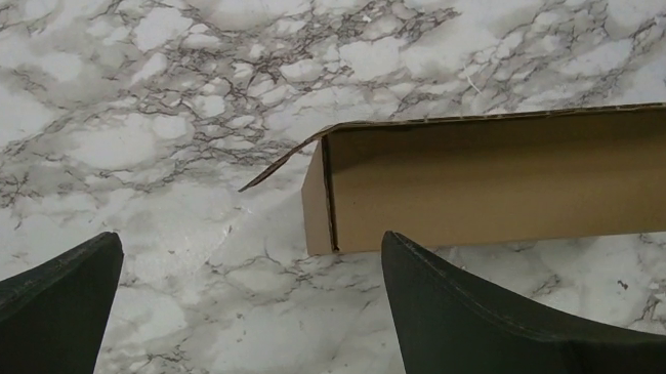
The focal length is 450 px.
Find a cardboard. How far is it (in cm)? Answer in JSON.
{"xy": [579, 172], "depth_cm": 22.1}
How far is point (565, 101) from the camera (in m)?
0.411
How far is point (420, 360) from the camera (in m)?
0.113
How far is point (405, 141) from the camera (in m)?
0.223
